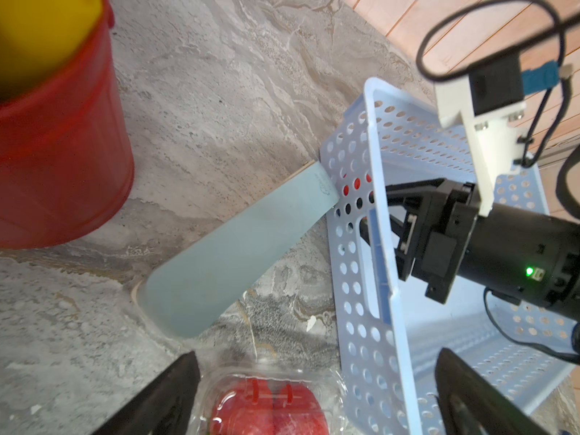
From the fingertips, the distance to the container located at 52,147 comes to 4.2 in.
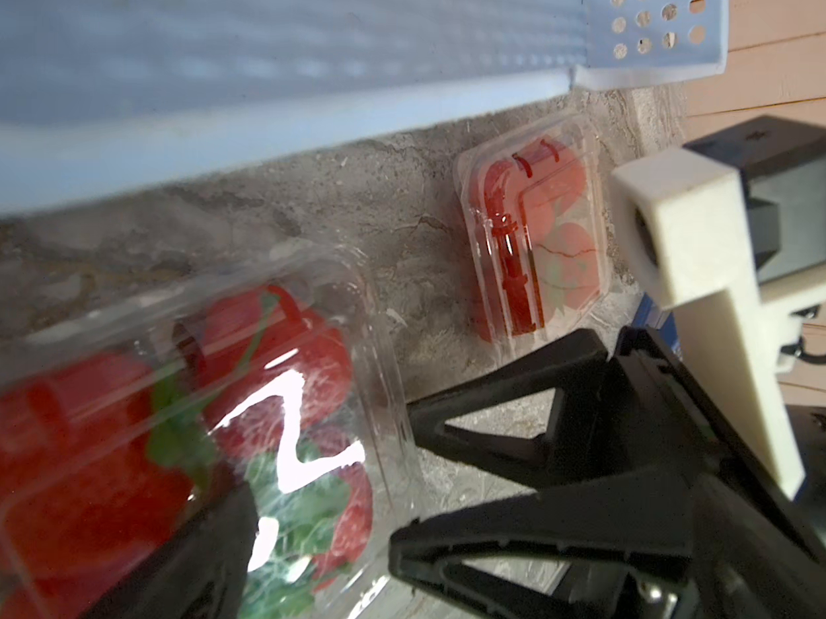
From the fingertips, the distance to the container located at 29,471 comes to 3.2 in.
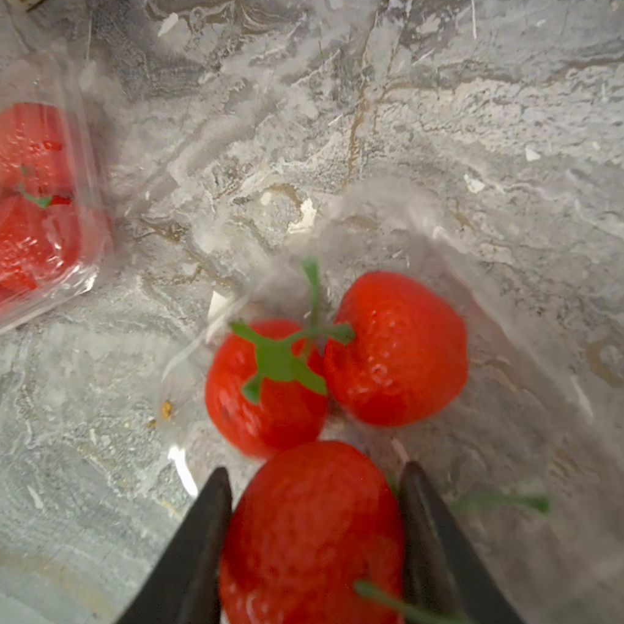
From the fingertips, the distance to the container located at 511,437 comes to 2.6 in.
